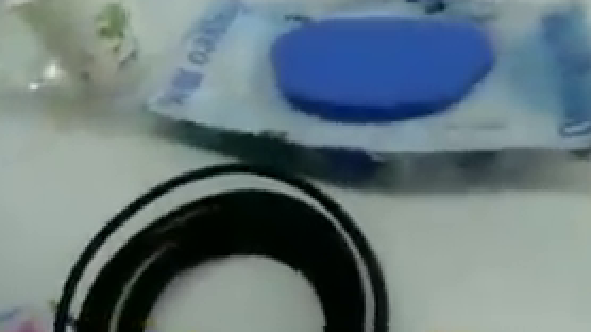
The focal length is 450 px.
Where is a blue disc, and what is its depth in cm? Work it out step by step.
Pixel: (343, 69)
Opposite edges: (275, 70), (487, 70)
Apparent size = 487 - 275 = 212 px
Actual size ≈ 9.7 cm
Depth = focal length · actual size / apparent size = 450 · 9.7 / 212 = 20.6 cm
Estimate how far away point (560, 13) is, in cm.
18.5
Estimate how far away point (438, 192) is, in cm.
15.8
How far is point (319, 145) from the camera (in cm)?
17.1
